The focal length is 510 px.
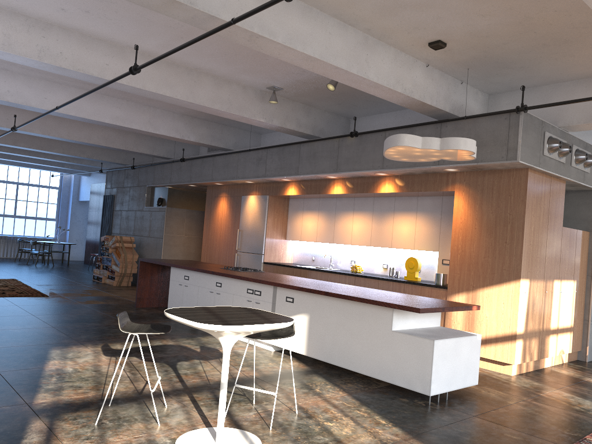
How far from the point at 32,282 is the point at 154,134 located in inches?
212

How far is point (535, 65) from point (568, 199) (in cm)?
287

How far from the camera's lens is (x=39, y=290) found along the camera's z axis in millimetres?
11286

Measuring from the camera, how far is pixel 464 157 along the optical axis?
235 inches

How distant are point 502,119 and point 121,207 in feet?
39.5

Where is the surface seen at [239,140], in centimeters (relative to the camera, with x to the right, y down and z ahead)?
(-178, -210, 1163)

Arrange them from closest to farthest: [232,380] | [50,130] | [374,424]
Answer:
[374,424] < [232,380] < [50,130]

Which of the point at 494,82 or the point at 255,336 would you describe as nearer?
the point at 255,336

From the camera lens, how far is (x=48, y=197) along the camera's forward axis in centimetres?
2107

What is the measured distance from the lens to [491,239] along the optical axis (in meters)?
6.96

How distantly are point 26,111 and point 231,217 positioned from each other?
503 cm

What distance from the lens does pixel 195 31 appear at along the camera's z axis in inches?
245

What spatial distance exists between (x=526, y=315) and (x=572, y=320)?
155cm

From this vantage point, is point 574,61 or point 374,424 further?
point 574,61

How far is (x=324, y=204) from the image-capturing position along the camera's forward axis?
1026 cm

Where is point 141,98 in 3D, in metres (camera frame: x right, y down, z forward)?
(-3.30, -2.52, 9.60)

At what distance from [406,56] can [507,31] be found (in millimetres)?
1278

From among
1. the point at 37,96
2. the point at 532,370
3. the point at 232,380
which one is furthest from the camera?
the point at 37,96

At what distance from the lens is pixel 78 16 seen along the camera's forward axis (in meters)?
6.04

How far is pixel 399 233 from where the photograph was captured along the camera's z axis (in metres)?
8.81

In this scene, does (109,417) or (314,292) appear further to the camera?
(314,292)

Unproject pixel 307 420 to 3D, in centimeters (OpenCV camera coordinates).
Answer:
(-9, 161, 440)

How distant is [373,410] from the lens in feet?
15.8
